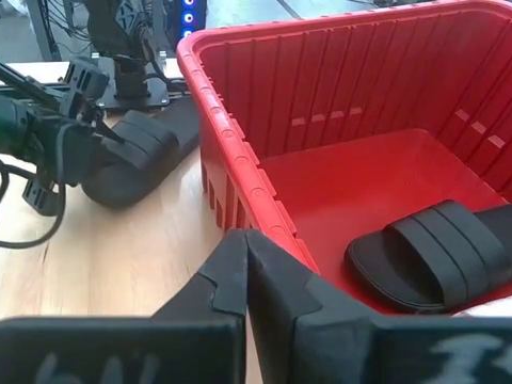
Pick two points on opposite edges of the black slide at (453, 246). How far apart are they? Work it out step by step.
True size ≈ 10.2 cm
Opposite edges: (437, 205), (475, 298)
Size in pixels = √((475 - 437)² + (298 - 205)²) = 100 px
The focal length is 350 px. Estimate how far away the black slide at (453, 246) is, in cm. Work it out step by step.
Distance = focal length · true size / size in pixels = 350 · 10.2 / 100 = 35.7 cm
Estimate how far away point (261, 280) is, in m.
0.08
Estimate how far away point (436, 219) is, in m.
0.38
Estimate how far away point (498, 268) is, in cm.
35.5
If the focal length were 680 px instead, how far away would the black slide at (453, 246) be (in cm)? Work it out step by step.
Distance = focal length · true size / size in pixels = 680 · 10.2 / 100 = 69.4 cm
